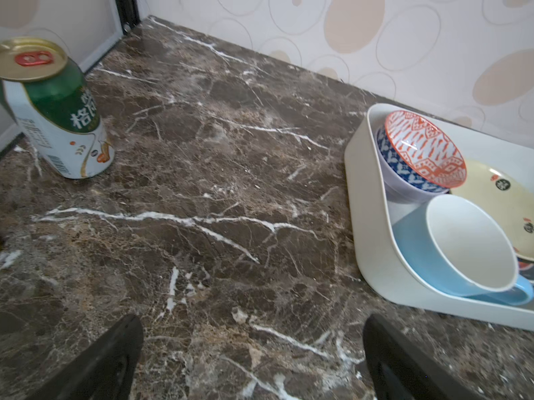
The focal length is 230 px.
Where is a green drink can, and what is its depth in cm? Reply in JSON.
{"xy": [51, 111], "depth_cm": 18.5}
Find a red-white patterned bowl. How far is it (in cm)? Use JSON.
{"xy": [424, 146], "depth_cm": 32.9}
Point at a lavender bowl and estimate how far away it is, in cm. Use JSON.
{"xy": [405, 190], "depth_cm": 28.0}
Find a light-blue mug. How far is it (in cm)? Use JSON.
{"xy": [466, 244], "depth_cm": 22.6}
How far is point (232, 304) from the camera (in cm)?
23.0
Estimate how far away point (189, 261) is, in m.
0.242
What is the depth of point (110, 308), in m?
0.207
